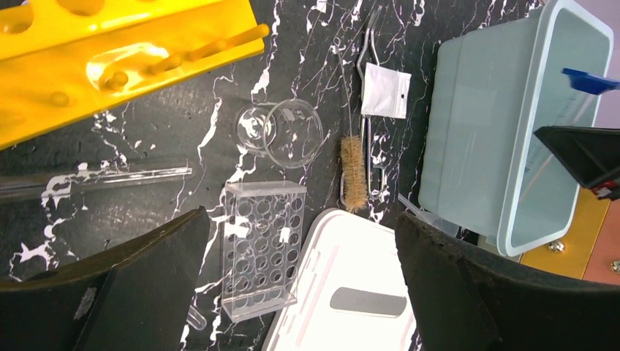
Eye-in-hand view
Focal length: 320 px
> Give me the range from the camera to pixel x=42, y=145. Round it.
Around 23 cm
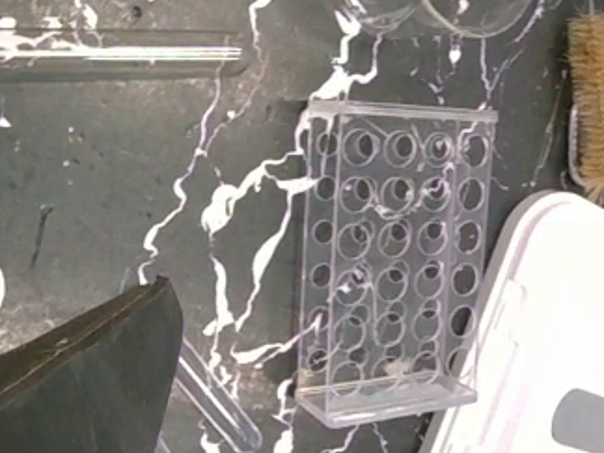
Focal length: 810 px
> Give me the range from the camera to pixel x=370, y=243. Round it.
Around 36 cm
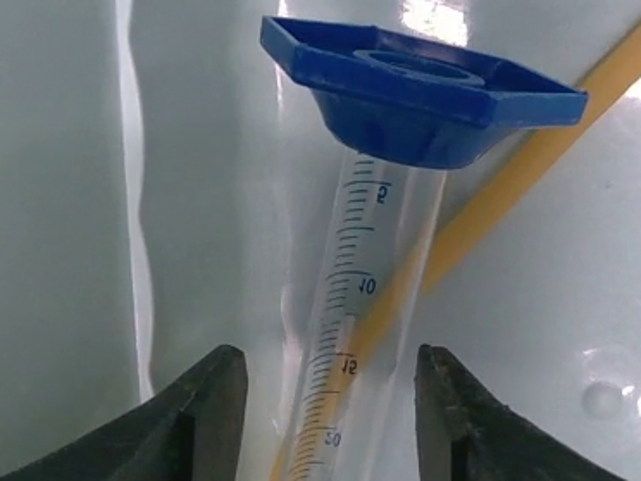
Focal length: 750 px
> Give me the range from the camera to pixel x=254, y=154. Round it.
Around 16 cm
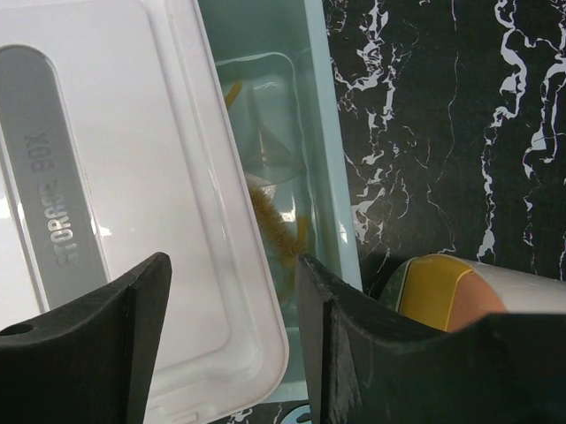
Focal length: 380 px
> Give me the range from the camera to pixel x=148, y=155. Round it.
Around 20 cm
